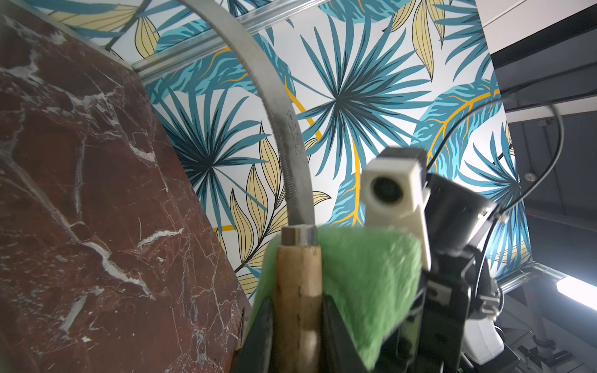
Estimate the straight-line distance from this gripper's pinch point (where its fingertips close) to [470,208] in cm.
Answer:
18.8

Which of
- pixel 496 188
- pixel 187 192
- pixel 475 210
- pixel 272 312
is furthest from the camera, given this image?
pixel 496 188

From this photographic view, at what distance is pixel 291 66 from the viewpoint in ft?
1.936

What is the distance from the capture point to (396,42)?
0.606m

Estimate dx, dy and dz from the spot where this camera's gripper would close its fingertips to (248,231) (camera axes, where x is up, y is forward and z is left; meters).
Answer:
(-0.081, 0.546, 0.150)

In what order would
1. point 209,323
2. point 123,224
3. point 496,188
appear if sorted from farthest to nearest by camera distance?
point 496,188 > point 209,323 > point 123,224

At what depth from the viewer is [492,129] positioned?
2.156 feet

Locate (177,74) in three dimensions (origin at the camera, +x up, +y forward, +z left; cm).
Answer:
(28.2, 56.4, 32.5)

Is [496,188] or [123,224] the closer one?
[123,224]

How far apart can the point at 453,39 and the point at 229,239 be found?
0.869 meters

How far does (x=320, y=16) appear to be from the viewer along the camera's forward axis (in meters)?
0.582

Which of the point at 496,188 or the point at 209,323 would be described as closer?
the point at 209,323

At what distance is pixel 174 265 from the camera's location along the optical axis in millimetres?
359

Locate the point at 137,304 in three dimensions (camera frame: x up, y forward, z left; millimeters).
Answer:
(-140, 264, 203)

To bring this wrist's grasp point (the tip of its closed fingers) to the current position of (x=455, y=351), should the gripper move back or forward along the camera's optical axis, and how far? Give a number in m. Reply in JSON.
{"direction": "forward", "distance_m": 0.036}

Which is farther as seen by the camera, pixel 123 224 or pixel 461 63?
pixel 461 63

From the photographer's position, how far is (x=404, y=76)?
61.8cm

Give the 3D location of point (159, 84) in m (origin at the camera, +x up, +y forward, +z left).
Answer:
(0.257, 0.563, 0.373)

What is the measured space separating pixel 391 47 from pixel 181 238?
0.714 m

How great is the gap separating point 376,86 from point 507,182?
53.7 cm

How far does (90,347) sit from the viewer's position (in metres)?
0.200

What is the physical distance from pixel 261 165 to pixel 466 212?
50.3cm

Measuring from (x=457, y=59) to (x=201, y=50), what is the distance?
73.1 centimetres

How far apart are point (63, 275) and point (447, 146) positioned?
33.54 inches

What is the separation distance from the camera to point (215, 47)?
55.0cm

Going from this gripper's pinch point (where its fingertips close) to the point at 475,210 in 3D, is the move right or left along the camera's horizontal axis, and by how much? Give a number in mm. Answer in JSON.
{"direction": "right", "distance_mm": 162}

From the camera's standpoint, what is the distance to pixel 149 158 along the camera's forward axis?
40.8 cm
